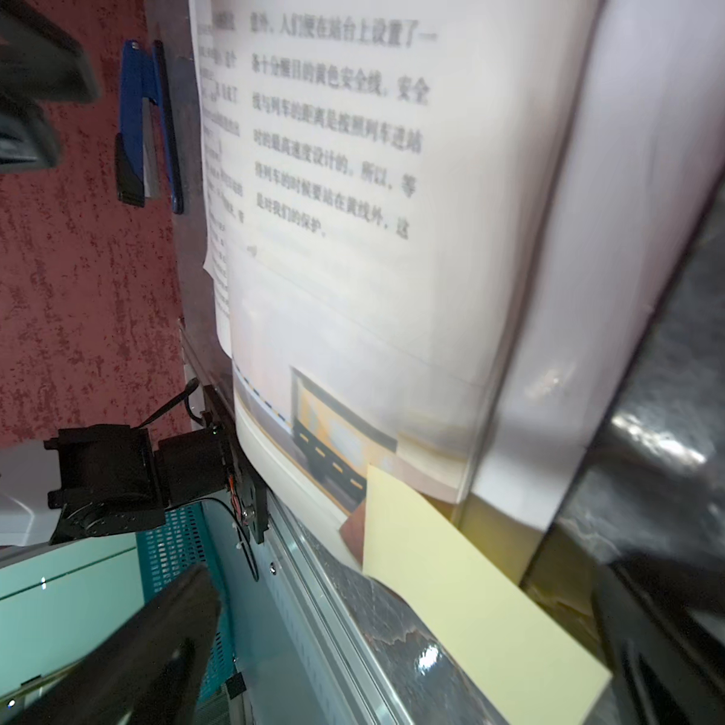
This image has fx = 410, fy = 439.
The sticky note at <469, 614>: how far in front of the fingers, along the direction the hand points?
about 0.020 meters
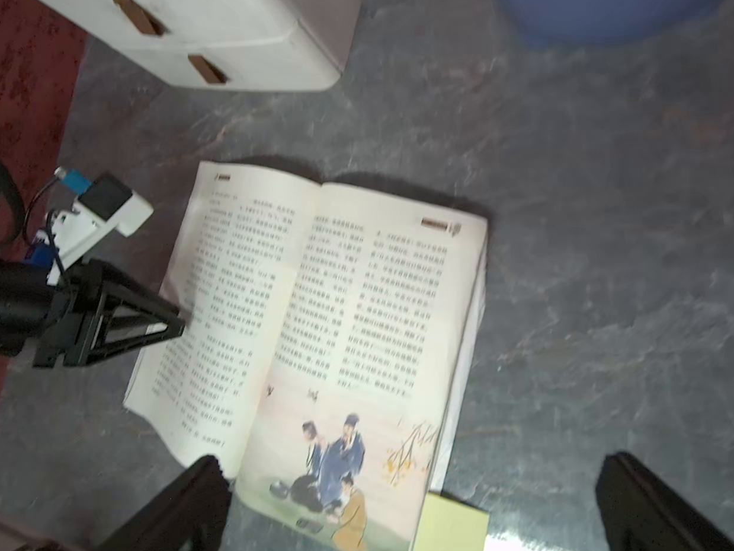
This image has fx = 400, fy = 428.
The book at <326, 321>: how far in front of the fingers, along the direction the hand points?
about 0.215 meters
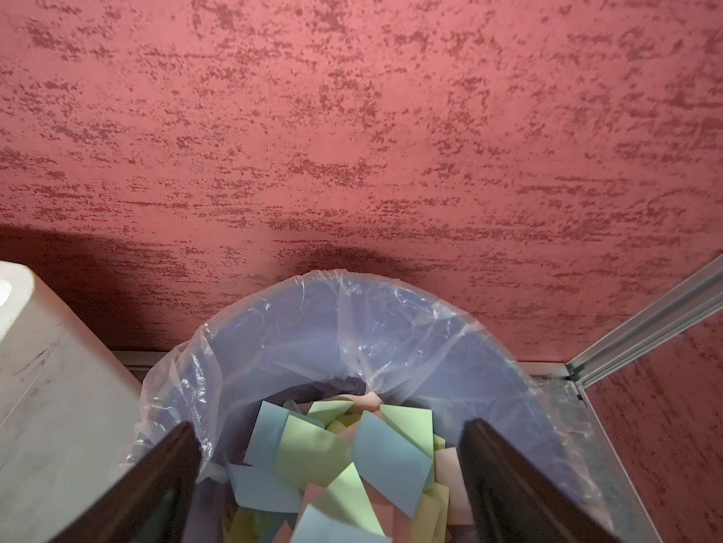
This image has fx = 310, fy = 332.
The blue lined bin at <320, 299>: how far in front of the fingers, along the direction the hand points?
about 0.148 meters
